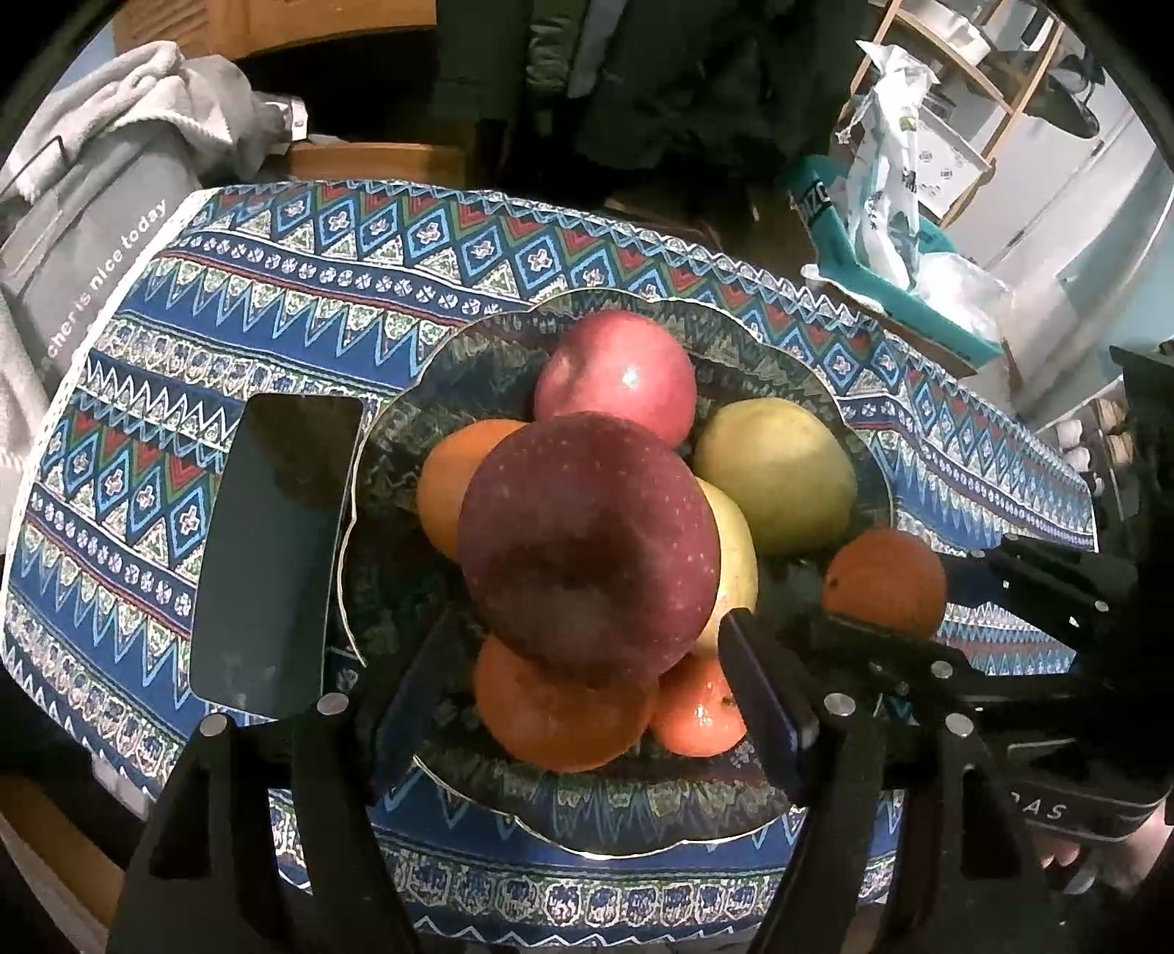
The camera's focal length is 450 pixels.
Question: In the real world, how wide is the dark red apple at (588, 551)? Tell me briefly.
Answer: Maybe 6.3 centimetres.

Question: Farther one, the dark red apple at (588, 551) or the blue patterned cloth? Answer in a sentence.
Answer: My answer is the blue patterned cloth.

